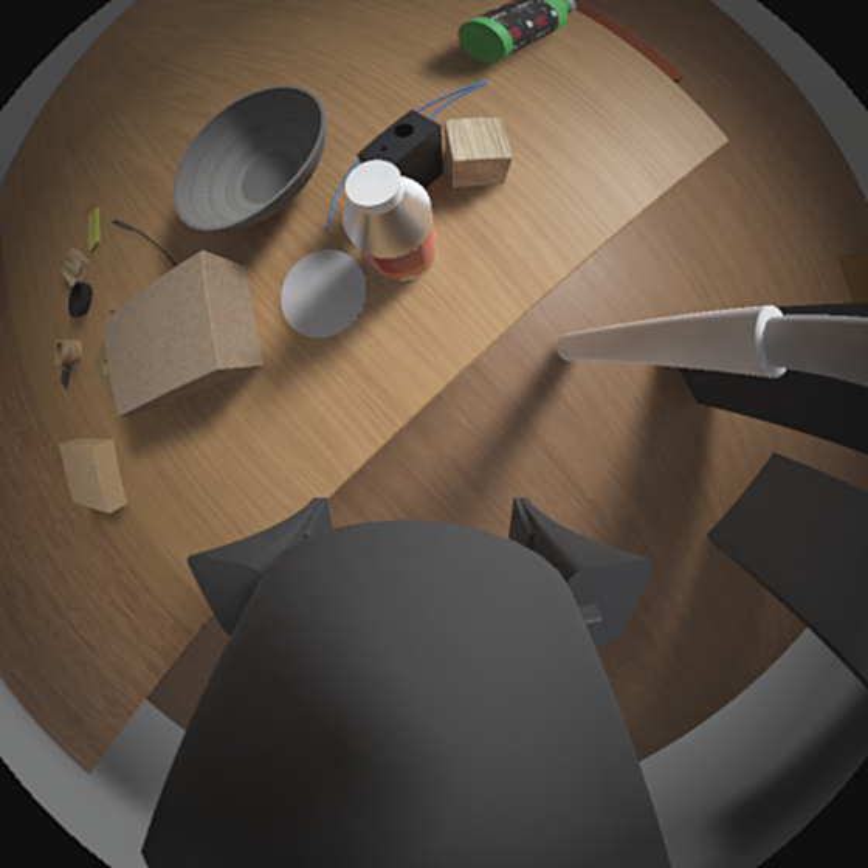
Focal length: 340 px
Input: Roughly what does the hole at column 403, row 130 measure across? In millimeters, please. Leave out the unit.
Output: 16
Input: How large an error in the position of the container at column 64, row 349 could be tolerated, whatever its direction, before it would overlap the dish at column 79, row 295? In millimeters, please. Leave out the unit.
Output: 35
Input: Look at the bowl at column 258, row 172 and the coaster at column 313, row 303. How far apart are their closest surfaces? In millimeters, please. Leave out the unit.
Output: 54
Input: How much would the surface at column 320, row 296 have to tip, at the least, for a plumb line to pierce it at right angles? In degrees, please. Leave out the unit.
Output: 0
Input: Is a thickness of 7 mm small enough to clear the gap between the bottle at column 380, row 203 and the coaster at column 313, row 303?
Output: yes
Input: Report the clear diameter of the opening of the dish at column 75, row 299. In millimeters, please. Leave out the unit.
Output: 49
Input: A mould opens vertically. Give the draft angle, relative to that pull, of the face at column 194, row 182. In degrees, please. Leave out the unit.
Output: 24
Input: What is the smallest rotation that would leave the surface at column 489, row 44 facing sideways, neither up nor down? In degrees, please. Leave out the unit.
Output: 0
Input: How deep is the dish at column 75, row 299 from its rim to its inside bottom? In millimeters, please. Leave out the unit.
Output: 18
